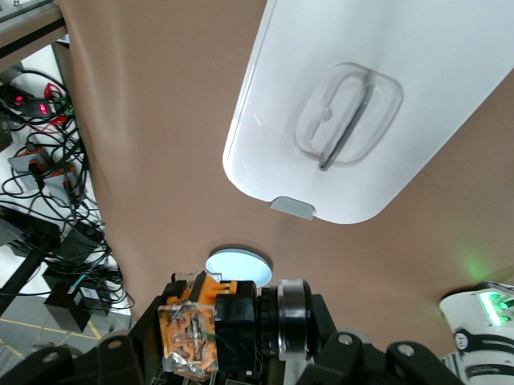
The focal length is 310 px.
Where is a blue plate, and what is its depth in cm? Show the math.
Pixel: (238, 262)
Endpoints: (207, 258), (272, 270)
Size in pixels = √((272 - 207)² + (270 - 258)²) = 66 px
Real size ≈ 18.2 cm
Depth = focal length × real size / size in pixels = 310 × 18.2 / 66 = 85.5 cm
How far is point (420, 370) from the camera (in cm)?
9.2
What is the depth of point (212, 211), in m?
0.722
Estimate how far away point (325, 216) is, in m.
0.456
